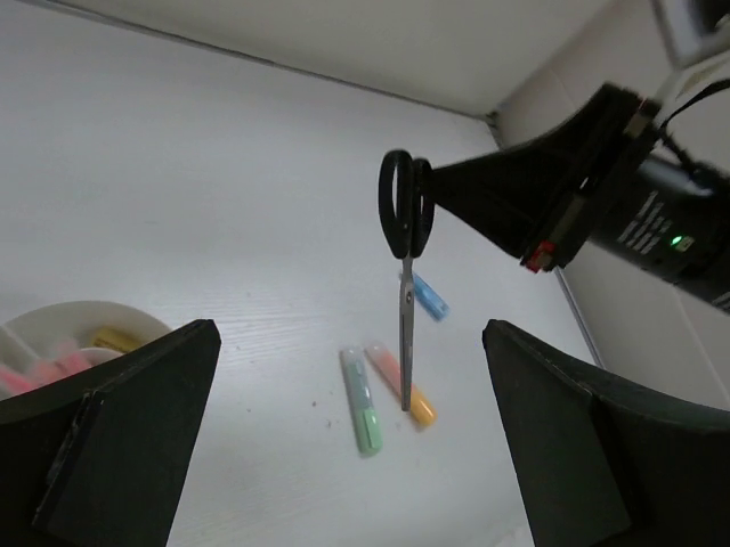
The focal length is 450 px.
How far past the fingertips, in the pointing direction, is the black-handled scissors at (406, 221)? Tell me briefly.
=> 0.112 meters along the approach axis.
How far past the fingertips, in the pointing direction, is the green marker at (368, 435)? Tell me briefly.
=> 0.089 meters along the approach axis.
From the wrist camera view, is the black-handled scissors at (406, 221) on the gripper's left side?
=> No
